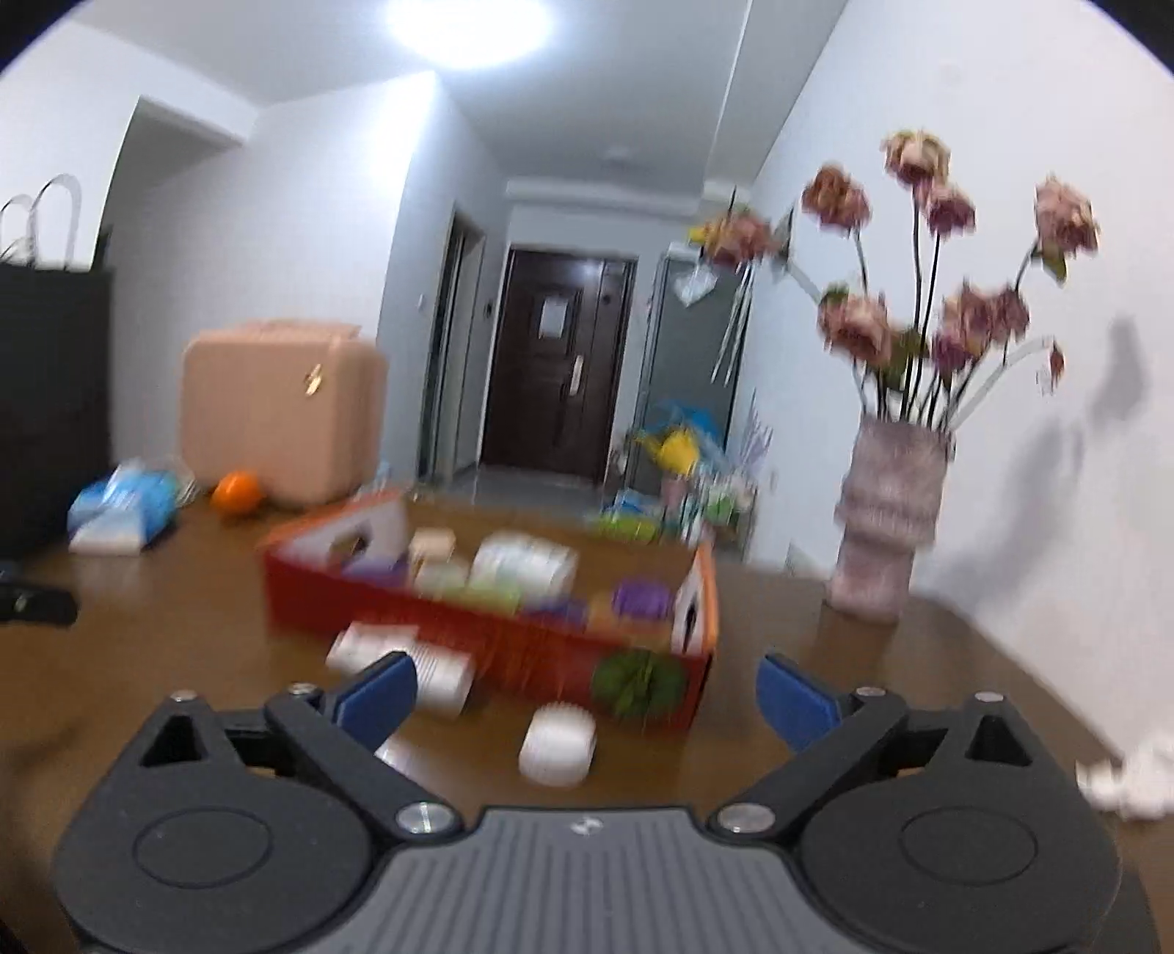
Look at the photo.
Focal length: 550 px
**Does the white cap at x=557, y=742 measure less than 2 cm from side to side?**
No

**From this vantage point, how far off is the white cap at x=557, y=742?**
28.3 cm

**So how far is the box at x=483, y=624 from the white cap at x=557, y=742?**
8.5 cm

